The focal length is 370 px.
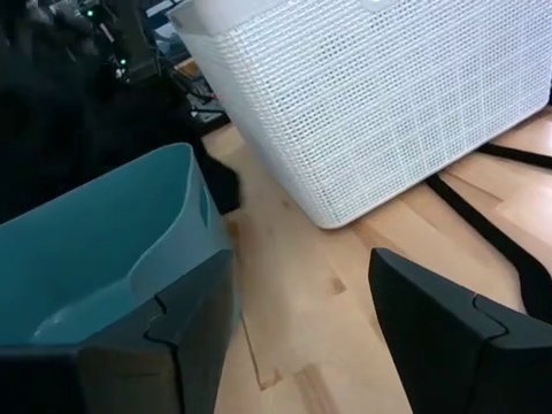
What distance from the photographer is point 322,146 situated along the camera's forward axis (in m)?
0.299

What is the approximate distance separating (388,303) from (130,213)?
0.348m

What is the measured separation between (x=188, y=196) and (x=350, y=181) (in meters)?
0.142

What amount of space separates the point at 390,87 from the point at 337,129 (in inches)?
2.03

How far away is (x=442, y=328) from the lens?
0.229ft

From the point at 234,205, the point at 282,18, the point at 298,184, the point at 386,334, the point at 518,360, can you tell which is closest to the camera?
the point at 518,360

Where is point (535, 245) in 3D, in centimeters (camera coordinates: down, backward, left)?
(2.7, -25.8, -18.0)

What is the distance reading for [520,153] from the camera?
33.0 cm

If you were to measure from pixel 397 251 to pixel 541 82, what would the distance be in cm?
20.6

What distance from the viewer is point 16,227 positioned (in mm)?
380

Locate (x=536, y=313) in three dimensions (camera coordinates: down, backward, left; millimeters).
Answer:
(63, -220, -155)

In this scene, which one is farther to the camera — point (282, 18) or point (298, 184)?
point (298, 184)

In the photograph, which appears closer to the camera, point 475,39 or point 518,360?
point 518,360

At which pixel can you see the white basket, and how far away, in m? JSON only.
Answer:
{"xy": [392, 93], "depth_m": 0.294}

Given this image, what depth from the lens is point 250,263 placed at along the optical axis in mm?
369

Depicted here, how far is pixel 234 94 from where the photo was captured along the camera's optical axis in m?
0.305

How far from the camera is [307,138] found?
292mm

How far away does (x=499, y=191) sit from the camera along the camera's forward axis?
1.015 feet
